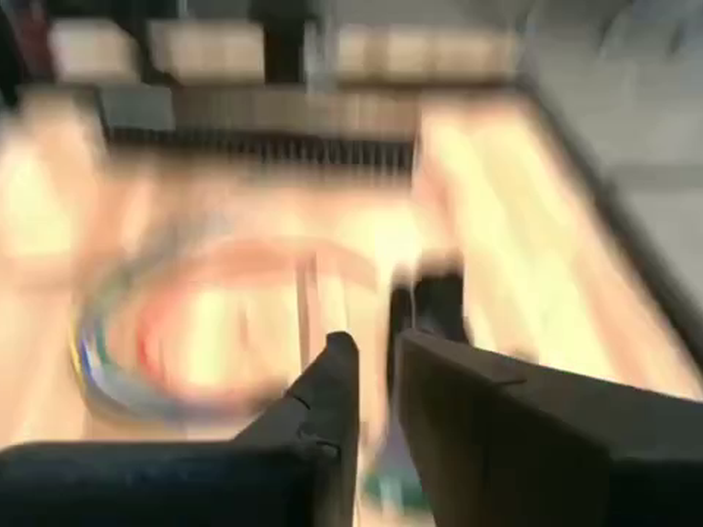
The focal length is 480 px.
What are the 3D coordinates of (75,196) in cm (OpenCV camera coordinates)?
(-31.7, -7.6, 52.1)

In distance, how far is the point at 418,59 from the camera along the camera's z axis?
77.8 centimetres

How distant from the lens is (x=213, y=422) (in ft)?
1.201

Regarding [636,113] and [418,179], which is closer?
[418,179]

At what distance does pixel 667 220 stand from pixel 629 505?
2.307 m

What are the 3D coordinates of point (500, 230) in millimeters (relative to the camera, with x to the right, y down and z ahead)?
(168, -37, 543)

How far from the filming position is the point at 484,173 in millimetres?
611

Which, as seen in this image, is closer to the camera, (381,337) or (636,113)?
(381,337)

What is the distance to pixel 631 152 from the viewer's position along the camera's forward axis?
7.415 feet

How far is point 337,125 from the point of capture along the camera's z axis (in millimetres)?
628

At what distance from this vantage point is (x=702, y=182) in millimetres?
2149

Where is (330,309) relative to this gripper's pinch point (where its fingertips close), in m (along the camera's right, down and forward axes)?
(-0.026, 0.025, 0.341)

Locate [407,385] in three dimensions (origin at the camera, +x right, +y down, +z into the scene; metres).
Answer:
(0.011, 0.024, 0.093)

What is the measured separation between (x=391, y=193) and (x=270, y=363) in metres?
0.266

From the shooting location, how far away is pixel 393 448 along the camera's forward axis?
0.359 meters

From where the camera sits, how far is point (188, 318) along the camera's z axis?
429 millimetres

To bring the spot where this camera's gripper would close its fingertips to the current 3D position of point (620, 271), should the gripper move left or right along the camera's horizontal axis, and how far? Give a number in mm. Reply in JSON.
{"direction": "right", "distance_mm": 283}

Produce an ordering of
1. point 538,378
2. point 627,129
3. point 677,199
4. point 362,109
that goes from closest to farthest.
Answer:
1. point 538,378
2. point 362,109
3. point 677,199
4. point 627,129

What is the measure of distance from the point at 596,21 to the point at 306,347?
3.667 m

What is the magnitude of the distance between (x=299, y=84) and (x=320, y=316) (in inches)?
14.64

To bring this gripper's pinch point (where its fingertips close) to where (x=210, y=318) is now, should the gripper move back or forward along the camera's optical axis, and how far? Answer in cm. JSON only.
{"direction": "forward", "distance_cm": 32.2}

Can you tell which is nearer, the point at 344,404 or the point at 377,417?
the point at 344,404

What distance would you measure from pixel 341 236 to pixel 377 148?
132 mm

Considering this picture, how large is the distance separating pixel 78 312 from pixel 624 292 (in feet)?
1.777

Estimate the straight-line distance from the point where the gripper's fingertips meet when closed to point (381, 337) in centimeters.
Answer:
32.9

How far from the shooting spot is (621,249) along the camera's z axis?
0.539 metres

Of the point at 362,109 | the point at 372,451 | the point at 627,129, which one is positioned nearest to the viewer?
the point at 372,451
